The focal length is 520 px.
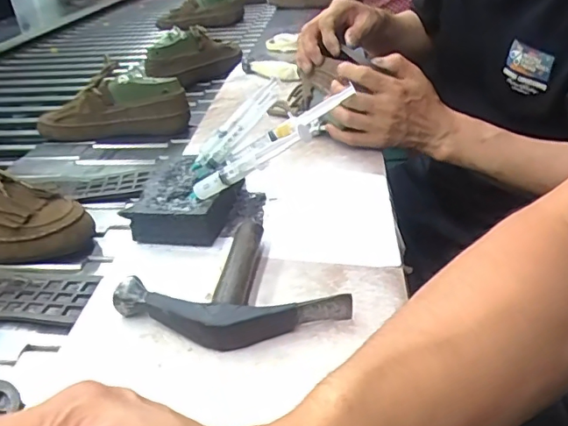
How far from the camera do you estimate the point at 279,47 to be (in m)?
1.138

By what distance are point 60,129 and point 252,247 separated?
578 millimetres

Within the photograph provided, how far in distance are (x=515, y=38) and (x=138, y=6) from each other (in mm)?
2031

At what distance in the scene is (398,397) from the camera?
0.754 feet

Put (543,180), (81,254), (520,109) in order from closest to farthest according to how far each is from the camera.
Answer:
(81,254)
(543,180)
(520,109)

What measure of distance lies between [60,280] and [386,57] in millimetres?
438

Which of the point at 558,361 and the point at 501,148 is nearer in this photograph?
the point at 558,361

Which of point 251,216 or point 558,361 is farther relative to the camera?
point 251,216

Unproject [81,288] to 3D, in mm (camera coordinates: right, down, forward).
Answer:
(-197, 74, 502)

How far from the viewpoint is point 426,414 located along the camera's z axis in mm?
230

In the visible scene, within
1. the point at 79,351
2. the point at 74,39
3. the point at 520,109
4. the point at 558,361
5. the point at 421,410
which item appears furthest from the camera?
the point at 74,39

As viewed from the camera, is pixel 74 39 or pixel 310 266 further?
pixel 74 39

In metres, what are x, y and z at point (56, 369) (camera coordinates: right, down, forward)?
(-0.185, 0.128, 0.422)

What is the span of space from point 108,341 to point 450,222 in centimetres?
58.0

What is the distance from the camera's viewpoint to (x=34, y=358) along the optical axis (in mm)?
438

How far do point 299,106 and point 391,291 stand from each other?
41.7 cm

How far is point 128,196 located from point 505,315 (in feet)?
1.708

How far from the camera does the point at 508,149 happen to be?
62.3 centimetres

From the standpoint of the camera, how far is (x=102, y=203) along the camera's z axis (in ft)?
2.177

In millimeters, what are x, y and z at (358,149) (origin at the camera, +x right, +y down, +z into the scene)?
(92, -78, 636)

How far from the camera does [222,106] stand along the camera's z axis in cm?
81.3

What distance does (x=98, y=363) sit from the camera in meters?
0.396

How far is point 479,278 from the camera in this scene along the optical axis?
0.282 metres
